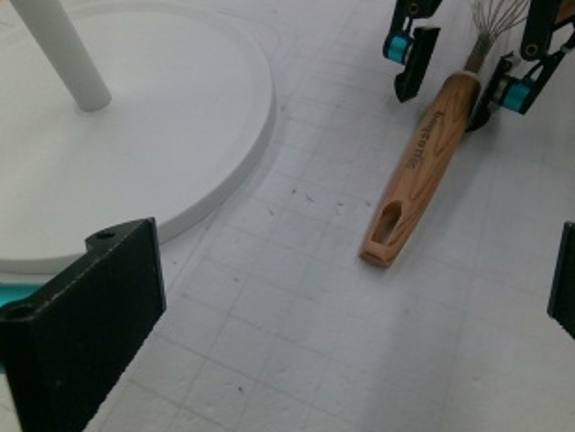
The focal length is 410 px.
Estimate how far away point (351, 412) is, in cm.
15.6
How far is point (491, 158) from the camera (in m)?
0.23
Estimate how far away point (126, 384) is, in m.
0.16
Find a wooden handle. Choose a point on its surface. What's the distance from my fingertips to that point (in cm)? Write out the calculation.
Where the fingertips would meet: at (350, 240), depth ~ 11.4 cm
Wooden handle: at (424, 161), depth ~ 19.7 cm
Forward = object depth - fingertip depth = 19.7 - 11.4 = 8.3 cm
Right of the fingertips ~ 4.3 cm
Down from the fingertips ~ -3.3 cm
Total distance = sqrt(forward**2 + right**2 + down**2) = sqrt(8.3**2 + 4.3**2 + (-3.3)**2) = 9.9 cm
